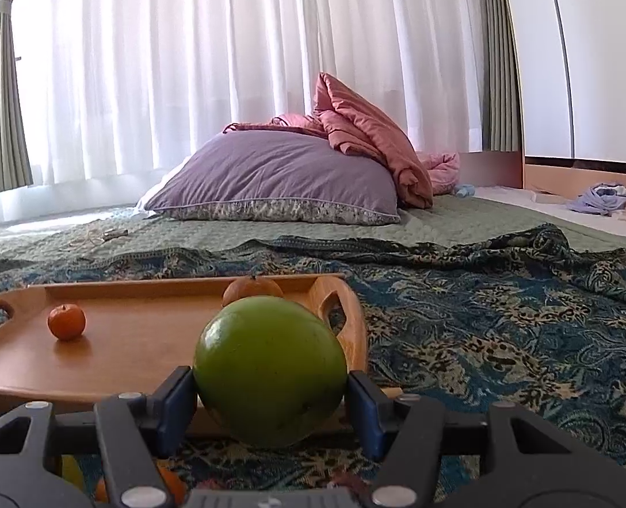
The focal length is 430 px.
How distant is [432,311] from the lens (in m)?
0.382

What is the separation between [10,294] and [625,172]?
145.5cm

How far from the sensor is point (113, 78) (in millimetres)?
1586

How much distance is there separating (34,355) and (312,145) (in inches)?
37.07

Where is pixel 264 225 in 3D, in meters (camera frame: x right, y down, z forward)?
(-0.110, -0.066, 0.980)

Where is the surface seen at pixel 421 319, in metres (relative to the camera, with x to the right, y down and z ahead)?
(0.098, 0.058, 0.376)

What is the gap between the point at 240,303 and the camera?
5.09 inches

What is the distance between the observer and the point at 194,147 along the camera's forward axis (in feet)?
5.578

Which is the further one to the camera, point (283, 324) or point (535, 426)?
point (283, 324)

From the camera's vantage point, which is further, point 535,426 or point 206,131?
point 206,131

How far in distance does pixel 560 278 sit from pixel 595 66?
1028 millimetres

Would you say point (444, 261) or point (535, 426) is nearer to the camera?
point (535, 426)

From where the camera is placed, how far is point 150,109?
1.645m

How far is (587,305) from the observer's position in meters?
0.378

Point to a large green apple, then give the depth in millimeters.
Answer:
(271, 365), 114 millimeters

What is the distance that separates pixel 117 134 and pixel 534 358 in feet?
5.870

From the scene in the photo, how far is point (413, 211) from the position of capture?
1.097 meters

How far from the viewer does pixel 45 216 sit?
1.634 m
